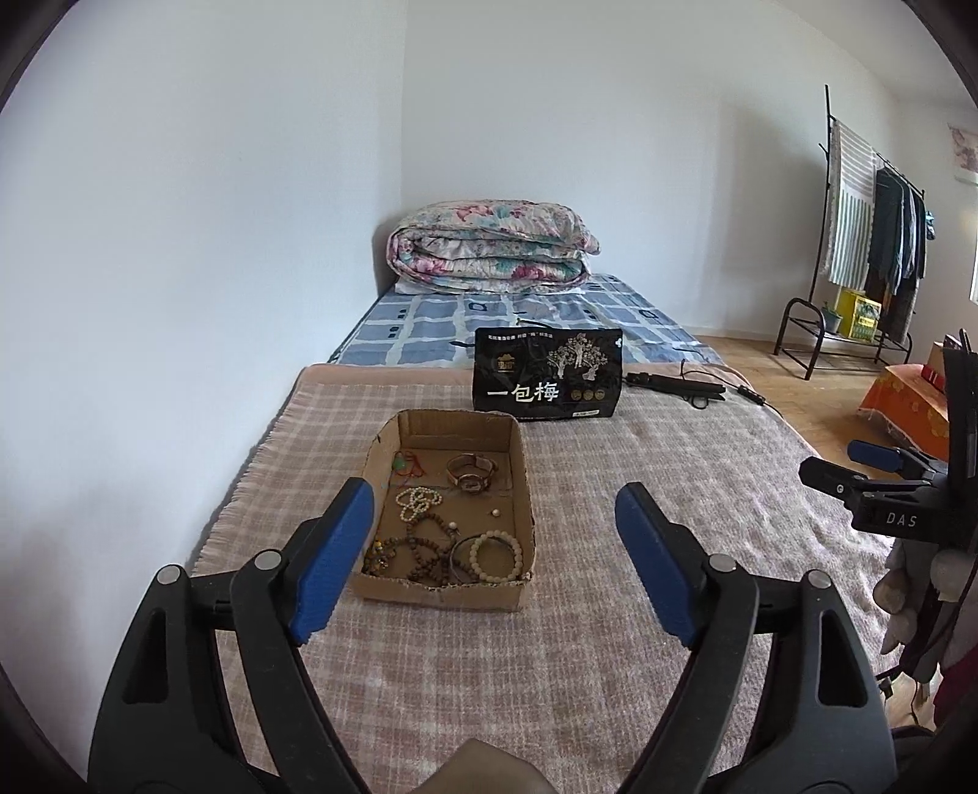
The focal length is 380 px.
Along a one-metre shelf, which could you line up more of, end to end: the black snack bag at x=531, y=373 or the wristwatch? The wristwatch
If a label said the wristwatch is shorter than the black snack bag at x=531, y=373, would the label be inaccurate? No
